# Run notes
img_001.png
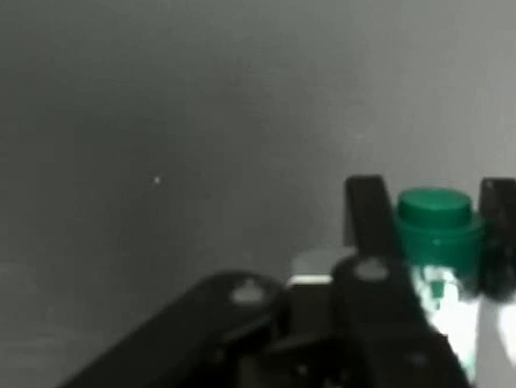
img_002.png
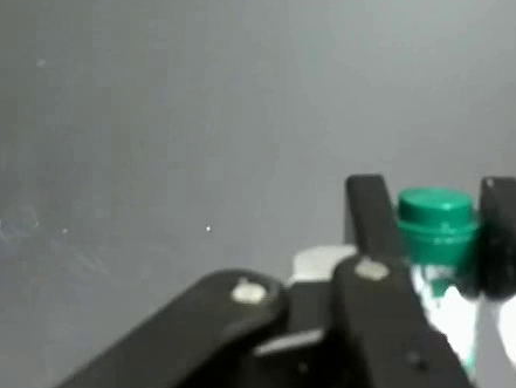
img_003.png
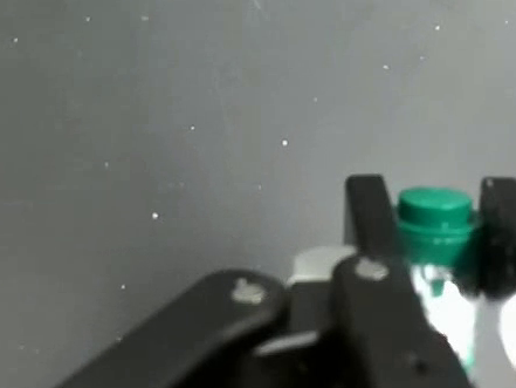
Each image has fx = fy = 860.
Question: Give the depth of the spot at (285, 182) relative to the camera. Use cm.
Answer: 32.8 cm

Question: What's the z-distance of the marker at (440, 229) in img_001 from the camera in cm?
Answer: 16.3 cm

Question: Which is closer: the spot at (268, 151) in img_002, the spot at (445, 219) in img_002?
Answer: the spot at (445, 219) in img_002

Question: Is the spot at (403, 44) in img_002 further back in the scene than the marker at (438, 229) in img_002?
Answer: yes

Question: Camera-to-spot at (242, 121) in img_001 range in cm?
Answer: 22.0 cm

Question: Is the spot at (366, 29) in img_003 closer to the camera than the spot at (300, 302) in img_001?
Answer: no

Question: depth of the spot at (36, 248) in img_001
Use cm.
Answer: 22.8 cm

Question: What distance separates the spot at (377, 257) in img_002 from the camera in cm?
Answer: 13.1 cm

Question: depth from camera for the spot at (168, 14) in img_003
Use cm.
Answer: 34.0 cm

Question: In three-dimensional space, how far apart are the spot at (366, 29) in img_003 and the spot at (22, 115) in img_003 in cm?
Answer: 14.0 cm

